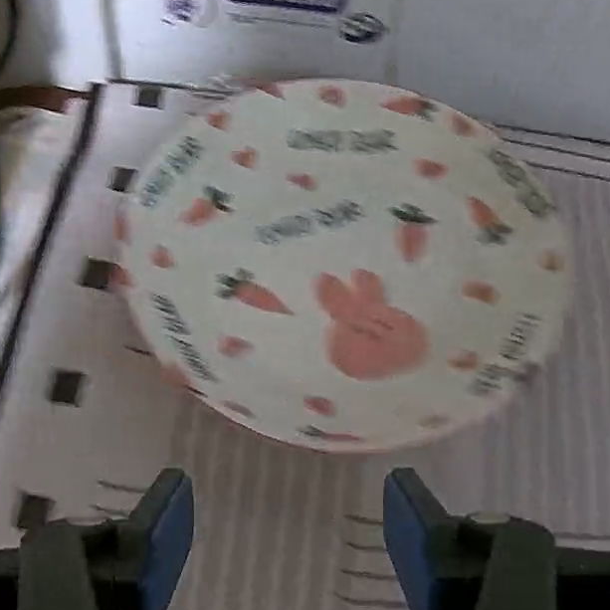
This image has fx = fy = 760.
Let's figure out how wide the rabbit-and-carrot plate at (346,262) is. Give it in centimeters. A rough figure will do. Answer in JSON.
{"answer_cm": 19}
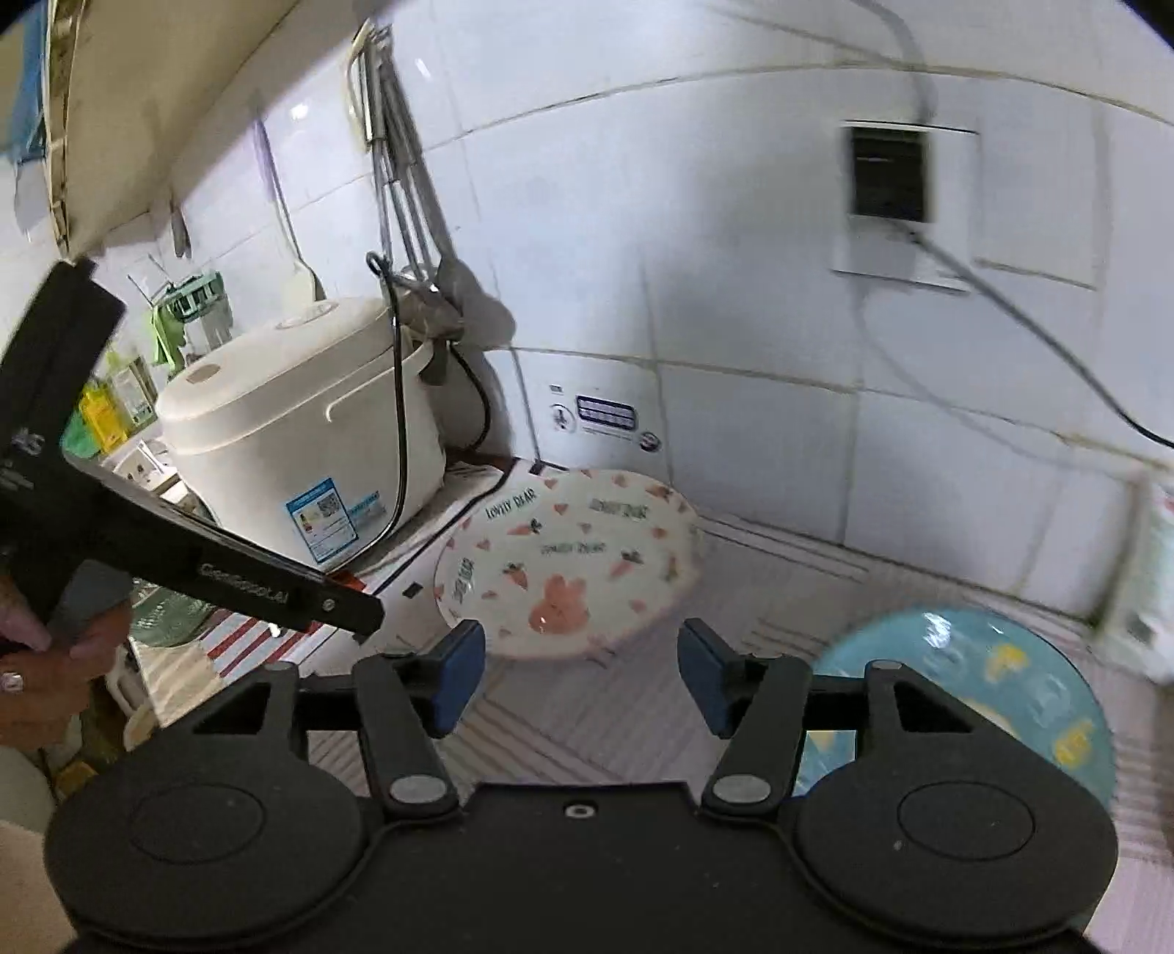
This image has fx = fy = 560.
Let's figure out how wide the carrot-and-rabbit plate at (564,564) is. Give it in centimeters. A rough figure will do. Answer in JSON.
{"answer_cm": 18}
